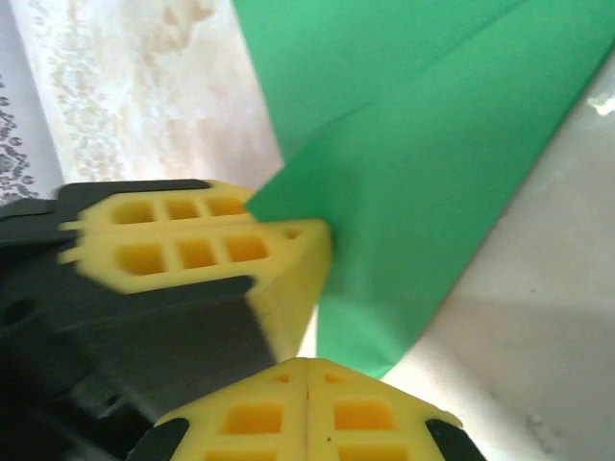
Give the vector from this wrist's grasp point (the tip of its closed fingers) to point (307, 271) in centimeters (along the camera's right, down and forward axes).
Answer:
(-0.1, -2.6, 0.0)

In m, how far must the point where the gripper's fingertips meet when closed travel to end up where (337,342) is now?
0.032

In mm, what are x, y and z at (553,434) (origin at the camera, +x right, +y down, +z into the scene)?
(49, 40, 74)

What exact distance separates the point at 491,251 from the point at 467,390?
35 mm

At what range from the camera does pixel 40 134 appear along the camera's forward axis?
55.1cm

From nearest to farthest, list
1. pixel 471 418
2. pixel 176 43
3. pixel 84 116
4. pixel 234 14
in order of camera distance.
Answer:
pixel 471 418
pixel 234 14
pixel 176 43
pixel 84 116

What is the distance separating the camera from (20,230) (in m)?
0.077

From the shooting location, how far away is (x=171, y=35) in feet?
0.525

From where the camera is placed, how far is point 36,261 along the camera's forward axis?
0.075 m

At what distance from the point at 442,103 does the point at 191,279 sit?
0.201 feet

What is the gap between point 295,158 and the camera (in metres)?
0.102

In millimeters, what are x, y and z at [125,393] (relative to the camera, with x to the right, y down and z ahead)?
(-35, 30, 71)

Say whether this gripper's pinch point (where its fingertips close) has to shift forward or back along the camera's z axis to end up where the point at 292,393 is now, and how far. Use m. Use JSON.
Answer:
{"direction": "back", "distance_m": 0.021}

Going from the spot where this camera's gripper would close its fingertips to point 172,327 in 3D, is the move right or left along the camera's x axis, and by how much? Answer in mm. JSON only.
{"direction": "left", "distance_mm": 26}

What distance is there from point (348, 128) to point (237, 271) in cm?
4.6

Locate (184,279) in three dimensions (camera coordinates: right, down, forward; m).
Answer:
(-0.024, 0.009, 0.075)

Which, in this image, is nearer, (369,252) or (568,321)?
(568,321)

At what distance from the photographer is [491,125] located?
0.227 feet

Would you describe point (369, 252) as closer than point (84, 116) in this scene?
Yes

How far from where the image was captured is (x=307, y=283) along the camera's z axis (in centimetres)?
9.4

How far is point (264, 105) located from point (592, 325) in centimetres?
10.2

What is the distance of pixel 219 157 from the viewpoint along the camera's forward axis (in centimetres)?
15.4

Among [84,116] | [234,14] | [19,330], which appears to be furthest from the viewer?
[84,116]

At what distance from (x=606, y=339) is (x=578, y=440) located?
0.023 metres

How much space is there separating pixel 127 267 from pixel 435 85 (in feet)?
0.242

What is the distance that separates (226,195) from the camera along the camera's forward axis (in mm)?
104
